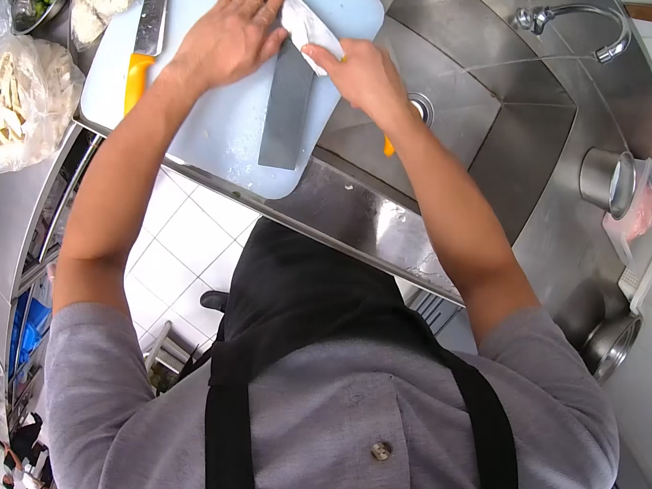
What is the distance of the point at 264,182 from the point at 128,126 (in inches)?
8.56

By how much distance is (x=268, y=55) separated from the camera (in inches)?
11.36

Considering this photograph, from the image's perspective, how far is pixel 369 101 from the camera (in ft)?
0.959

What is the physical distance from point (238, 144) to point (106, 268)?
0.248 m

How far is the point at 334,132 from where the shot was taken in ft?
2.305

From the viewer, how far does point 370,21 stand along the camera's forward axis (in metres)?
0.325

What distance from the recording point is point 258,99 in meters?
0.356

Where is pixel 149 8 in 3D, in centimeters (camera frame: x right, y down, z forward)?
(-25.1, -32.8, 26.1)

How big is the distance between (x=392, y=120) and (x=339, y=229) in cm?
22.6

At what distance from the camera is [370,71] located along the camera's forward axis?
11.19 inches

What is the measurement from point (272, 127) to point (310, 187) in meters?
0.119

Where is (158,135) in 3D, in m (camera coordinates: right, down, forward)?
(-0.162, -0.102, 0.239)

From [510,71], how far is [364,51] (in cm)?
58.3

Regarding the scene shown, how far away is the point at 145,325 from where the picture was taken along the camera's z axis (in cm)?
155.7

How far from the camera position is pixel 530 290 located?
0.261 metres

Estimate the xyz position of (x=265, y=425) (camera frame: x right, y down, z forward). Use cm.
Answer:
(-3.7, 11.4, 15.7)

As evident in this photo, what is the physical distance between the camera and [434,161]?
29.0cm
